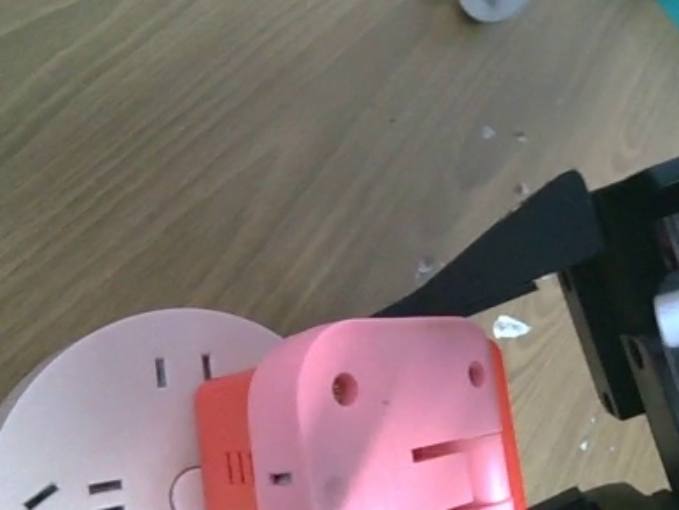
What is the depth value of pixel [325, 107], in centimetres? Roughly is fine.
roughly 27 cm
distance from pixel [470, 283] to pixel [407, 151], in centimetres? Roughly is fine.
roughly 14 cm
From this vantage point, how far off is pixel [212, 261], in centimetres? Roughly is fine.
roughly 23 cm
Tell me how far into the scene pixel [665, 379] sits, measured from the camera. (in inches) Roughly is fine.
roughly 6 in
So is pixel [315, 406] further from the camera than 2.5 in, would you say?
yes
